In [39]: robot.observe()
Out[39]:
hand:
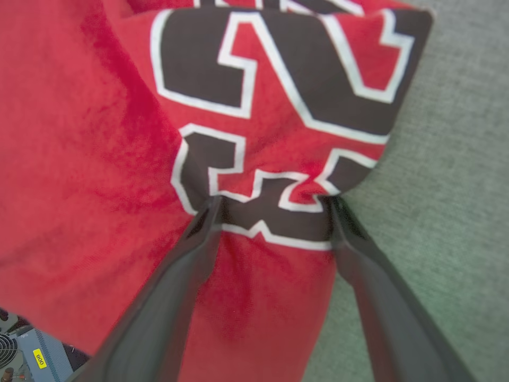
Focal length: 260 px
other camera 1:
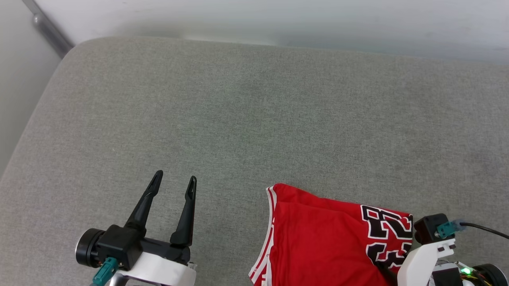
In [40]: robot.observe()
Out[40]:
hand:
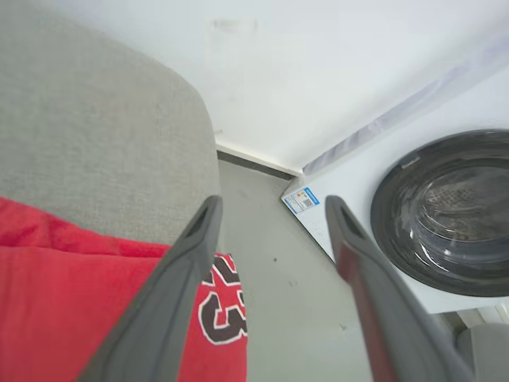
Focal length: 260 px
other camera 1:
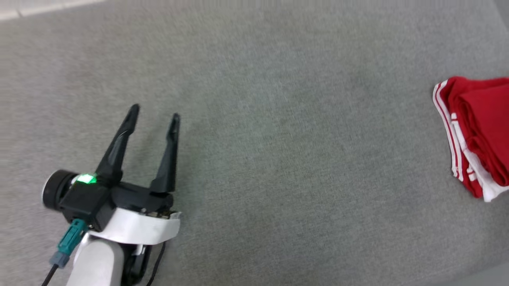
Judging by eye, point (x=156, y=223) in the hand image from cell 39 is 114 millimeters from the camera.
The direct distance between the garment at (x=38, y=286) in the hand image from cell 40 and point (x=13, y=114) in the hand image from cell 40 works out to 146 millimeters.
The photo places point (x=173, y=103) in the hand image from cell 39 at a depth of 85 millimeters.
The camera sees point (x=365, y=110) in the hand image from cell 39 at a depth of 72 millimeters.
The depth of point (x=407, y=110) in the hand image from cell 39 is 80 millimeters.
